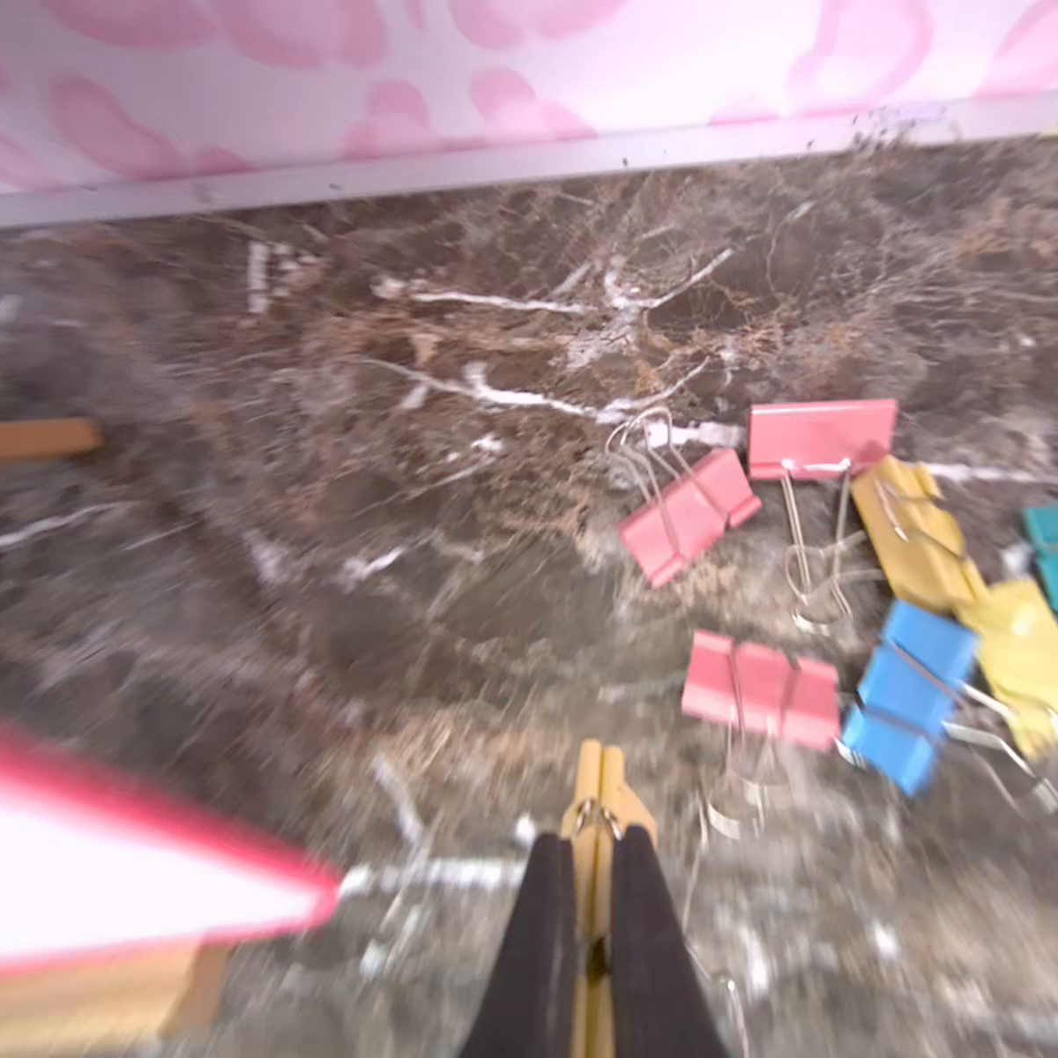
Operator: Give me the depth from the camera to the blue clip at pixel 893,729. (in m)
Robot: It's 0.193 m away.
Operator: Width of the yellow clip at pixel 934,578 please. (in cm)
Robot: It's about 2.9 cm across.
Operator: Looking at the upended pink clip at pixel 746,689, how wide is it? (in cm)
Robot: Best guess: 2.9 cm.
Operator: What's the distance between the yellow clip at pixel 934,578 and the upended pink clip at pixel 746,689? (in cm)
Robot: It comes to 7.0 cm.
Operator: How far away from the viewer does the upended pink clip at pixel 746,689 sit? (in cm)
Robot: It's roughly 20.4 cm from the lens.
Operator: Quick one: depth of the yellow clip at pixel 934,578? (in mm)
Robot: It's about 194 mm away.
